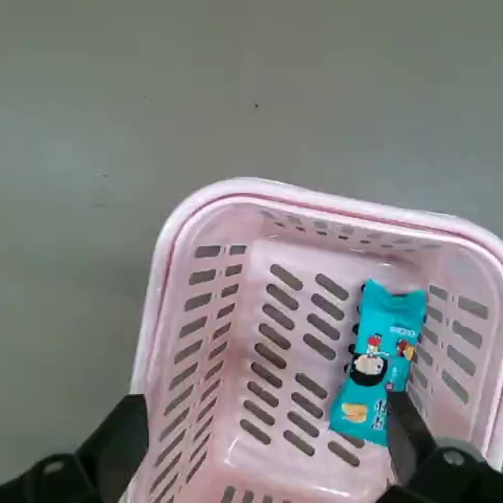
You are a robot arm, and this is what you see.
Distance from the fingertips to the teal packet at 377,363: 18.8 cm.
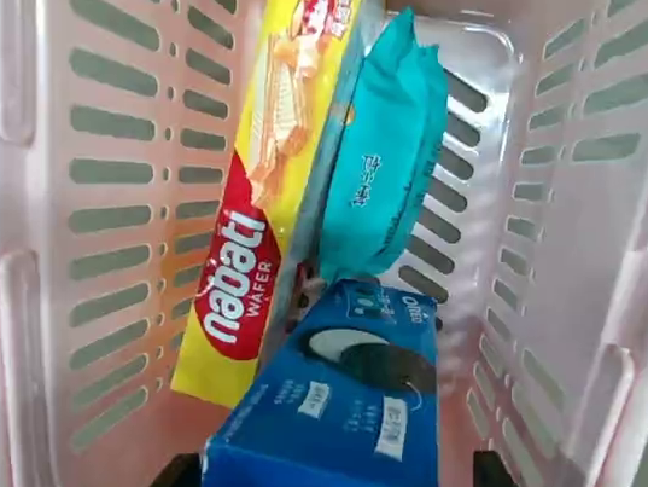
Distance from the fingertips to the teal packet at 384,168: 12.9 cm.
